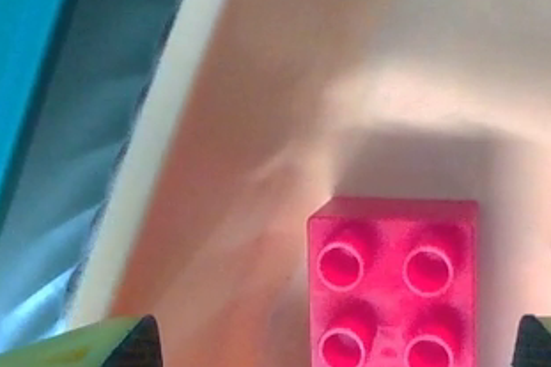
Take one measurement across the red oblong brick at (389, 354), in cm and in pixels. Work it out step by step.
Real span ≈ 3.1 cm
Edge pixels: (310, 354), (475, 354)
Span in pixels = 475 - 310 = 165 px
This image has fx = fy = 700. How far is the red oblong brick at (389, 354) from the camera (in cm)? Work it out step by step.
Distance = focal length × real span / span in pixels = 700 × 3.1 / 165 = 13.2 cm
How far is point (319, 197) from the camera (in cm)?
14.8
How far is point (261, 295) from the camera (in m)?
0.153
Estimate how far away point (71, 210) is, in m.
0.127
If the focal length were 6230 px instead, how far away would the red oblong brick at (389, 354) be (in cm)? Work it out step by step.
Distance = focal length × real span / span in pixels = 6230 × 3.1 / 165 = 117.0 cm
